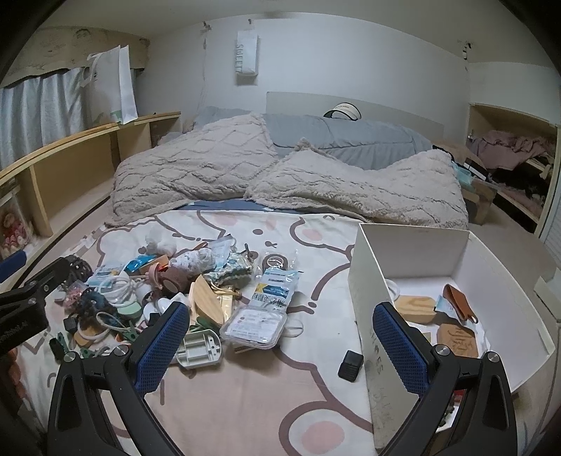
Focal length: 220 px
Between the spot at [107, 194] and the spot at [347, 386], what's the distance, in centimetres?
approx 98.3 cm

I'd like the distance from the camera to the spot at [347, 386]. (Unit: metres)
0.216 m, roughly.

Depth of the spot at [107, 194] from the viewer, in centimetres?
65.8 cm from the camera.

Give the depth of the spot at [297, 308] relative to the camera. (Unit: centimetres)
Maybe 32.6 cm.

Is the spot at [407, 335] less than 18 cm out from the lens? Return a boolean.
True

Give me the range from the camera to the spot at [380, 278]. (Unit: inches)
The depth is 8.7 in.

